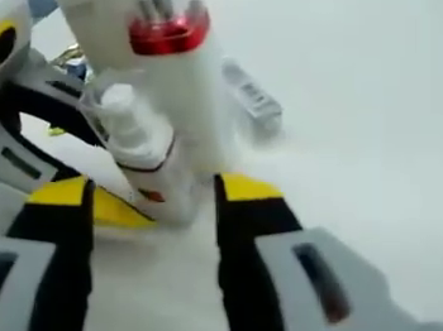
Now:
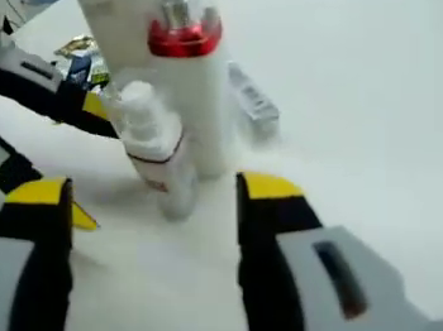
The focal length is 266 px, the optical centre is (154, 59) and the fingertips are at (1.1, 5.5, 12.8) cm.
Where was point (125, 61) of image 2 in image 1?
[109, 63]
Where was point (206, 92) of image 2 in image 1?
[197, 91]
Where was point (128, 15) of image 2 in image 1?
[109, 14]
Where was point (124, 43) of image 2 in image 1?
[107, 44]
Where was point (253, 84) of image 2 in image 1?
[252, 80]
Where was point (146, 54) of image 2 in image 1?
[129, 54]
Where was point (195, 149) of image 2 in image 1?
[191, 153]
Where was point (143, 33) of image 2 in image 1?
[124, 31]
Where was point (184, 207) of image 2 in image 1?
[185, 216]
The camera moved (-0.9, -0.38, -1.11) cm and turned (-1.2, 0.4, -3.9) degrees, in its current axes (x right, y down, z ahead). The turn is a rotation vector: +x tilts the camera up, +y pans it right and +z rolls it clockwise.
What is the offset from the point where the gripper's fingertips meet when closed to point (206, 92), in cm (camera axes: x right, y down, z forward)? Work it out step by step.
Match in image 1: (197, 91)
Lens distortion: small
With the camera's turn undone = (197, 91) rotated by (1.2, -0.4, 3.9) degrees = (193, 88)
Disparity in x = 193 - 206 = -13 px
Pixels from centre = 193 - 154 = 39 px
Depth = (focal length * move right - pixels from centre * move ahead) / disparity = (266 * (-0.9) - 39 * (-1.11)) / (-13) = (-239.4 - (-43.29)) / (-13) = -196.11 / (-13) = 15.1 cm
Right of the camera: about 3.1 cm
Down from the camera: about 1.9 cm
From the fingertips = (right, down, depth) - fingertips = (3.1, 1.9, 15.1) - (1.1, 5.5, 12.8) = (2.0, -3.6, 2.3) cm
Between the fingers? no
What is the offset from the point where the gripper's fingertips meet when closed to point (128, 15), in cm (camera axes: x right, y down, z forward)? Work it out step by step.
Match in image 1: (109, 14)
Lens distortion: small
With the camera's turn undone = (109, 14) rotated by (1.2, -0.4, 3.9) degrees = (110, 5)
Disparity in x = 110 - 128 = -18 px
Pixels from centre = 110 - 154 = -44 px
Depth = (focal length * move right - pixels from centre * move ahead) / disparity = (266 * (-0.9) - (-44) * (-1.11)) / (-18) = (-239.4 - 48.84) / (-18) = -288.24 / (-18) = 16.0 cm
Right of the camera = (x - centre x) * depth / focal length = (128 - 154) * 16.0 / 266 = -1.6 cm
Down from the camera = (y - centre y) * depth / focal length = (15 - 59) * 16.0 / 266 = -2.6 cm
From the fingertips = (right, down, depth) - fingertips = (-1.6, -2.6, 16.0) - (1.1, 5.5, 12.8) = (-2.7, -8.1, 3.2) cm
Between the fingers? no
